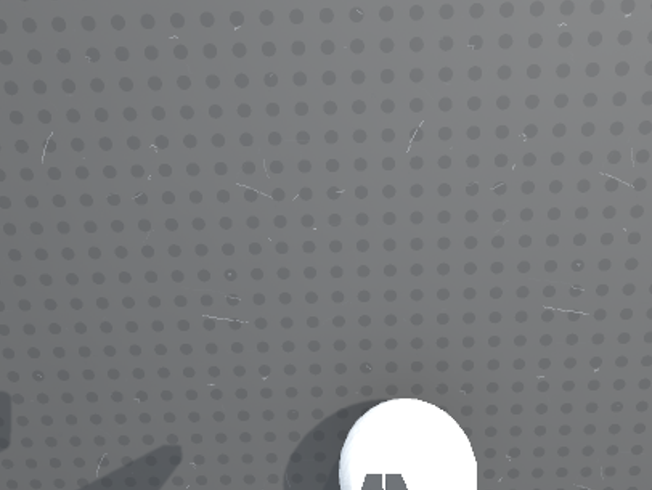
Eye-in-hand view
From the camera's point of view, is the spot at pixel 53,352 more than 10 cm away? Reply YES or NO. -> YES
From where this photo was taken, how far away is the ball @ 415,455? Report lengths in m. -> 0.189 m
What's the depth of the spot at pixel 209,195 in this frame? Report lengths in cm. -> 21.5 cm
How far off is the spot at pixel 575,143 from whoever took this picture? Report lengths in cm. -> 19.9 cm
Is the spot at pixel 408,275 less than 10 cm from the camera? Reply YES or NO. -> NO
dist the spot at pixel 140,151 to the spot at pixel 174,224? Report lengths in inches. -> 1.3 in
